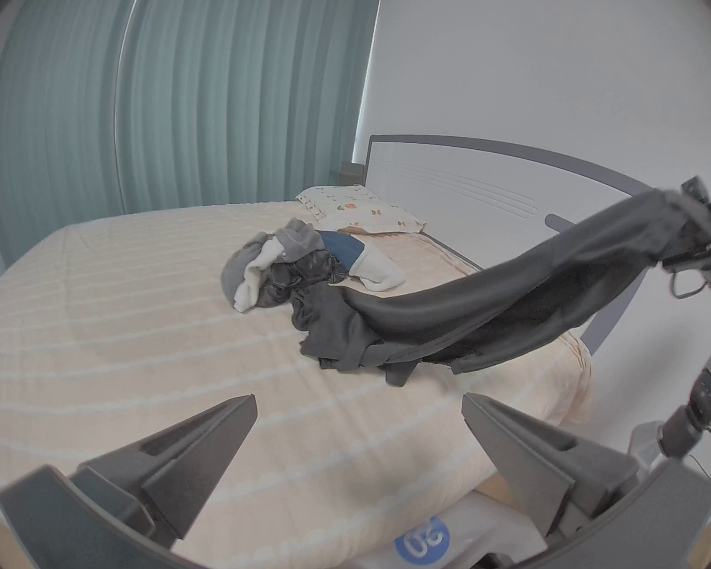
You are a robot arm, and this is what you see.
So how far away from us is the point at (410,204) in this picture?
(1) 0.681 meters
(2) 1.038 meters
2
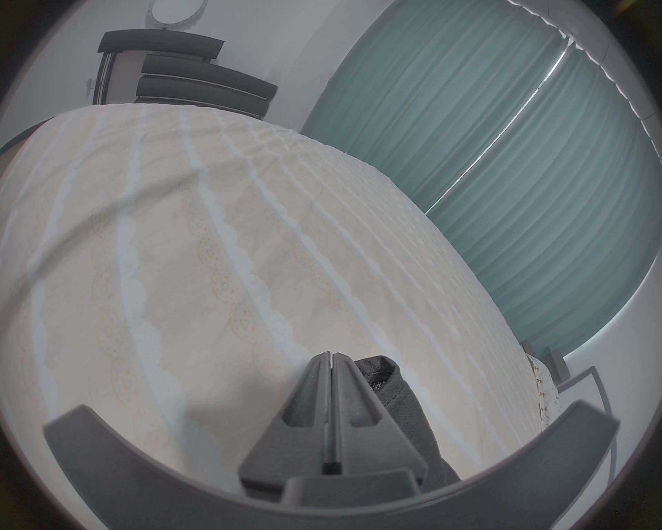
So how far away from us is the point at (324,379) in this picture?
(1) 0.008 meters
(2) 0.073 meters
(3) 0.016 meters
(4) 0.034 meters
2
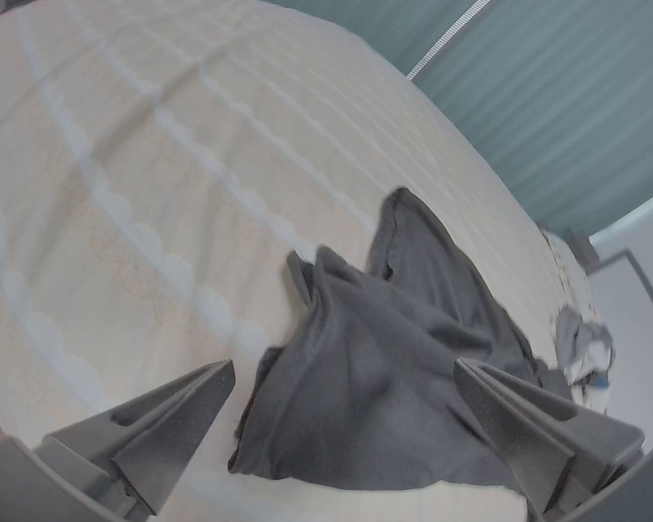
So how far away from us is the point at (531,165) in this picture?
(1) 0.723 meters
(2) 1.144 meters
2
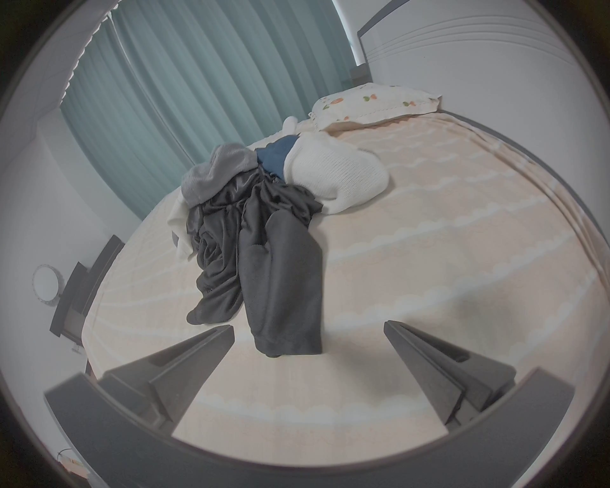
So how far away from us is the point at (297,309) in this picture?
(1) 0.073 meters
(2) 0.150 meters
2
